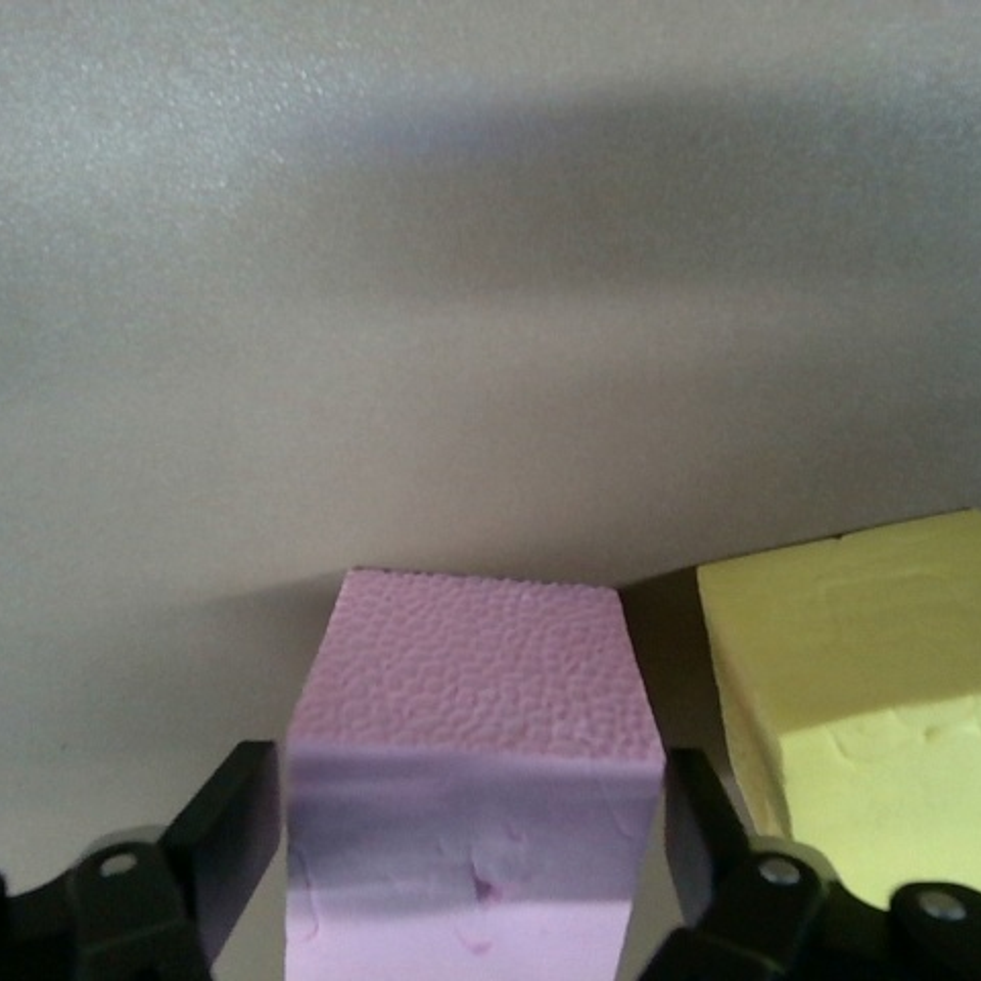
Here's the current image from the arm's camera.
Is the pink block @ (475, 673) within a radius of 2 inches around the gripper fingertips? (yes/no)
yes

